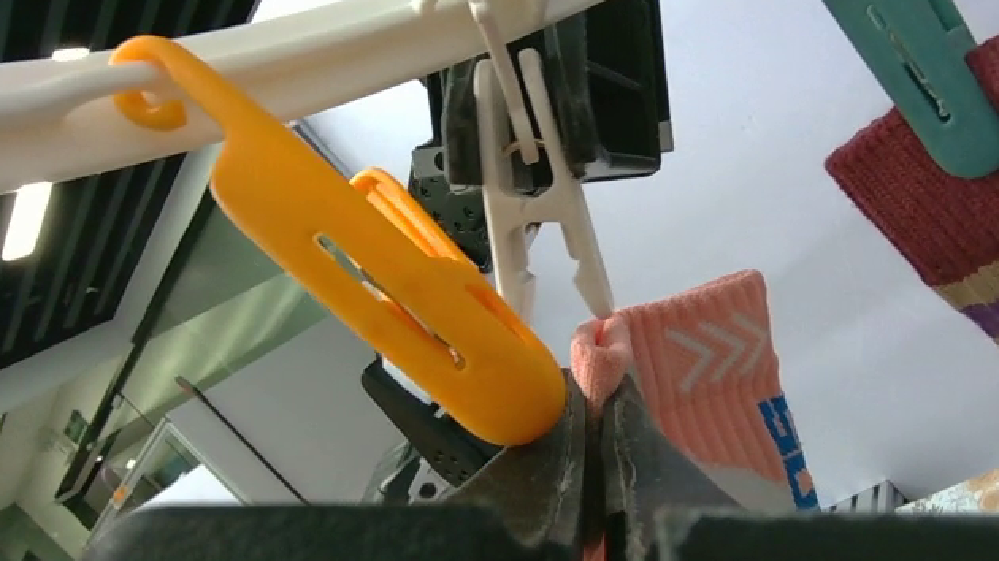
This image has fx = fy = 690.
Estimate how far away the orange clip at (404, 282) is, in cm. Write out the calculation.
Physical size ≈ 8.0 cm
Edge pixels: (132, 39), (555, 417)
Size in pixels = sqrt((555 - 132)^2 + (417 - 39)^2) = 567 px
Depth = focal length * physical size / size in pixels = 690 * 8.0 / 567 = 9.7 cm
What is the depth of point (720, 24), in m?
0.635
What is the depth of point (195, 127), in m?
0.102
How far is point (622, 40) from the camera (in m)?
0.194
